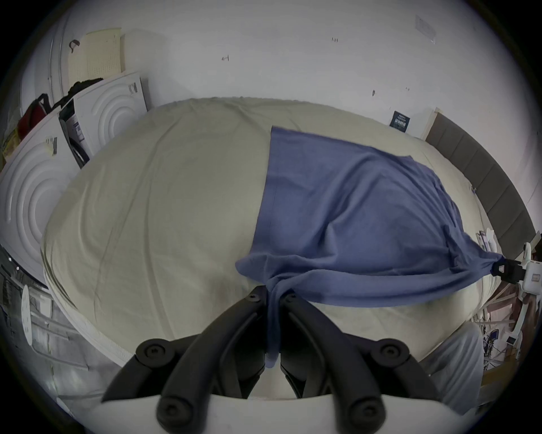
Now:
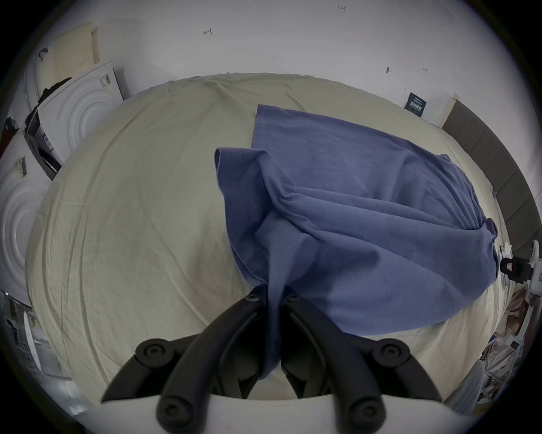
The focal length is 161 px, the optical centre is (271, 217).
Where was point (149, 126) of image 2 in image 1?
[193, 132]
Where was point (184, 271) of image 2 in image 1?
[240, 200]
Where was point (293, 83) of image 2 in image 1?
[294, 109]
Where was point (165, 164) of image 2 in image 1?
[218, 155]
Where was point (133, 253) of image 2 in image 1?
[204, 194]
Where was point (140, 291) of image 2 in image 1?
[209, 211]
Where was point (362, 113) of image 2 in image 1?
[344, 131]
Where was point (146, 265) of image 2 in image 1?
[215, 199]
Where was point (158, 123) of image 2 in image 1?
[201, 131]
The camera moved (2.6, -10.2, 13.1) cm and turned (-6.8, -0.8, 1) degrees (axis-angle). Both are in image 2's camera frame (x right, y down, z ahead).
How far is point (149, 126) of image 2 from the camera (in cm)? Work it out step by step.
Match in image 1: (193, 132)
Lens distortion: too large to triangulate
Estimated depth ≈ 23.8 cm
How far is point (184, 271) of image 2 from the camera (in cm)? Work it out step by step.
Match in image 1: (240, 200)
Lens distortion: too large to triangulate
Estimated depth ≈ 11.7 cm
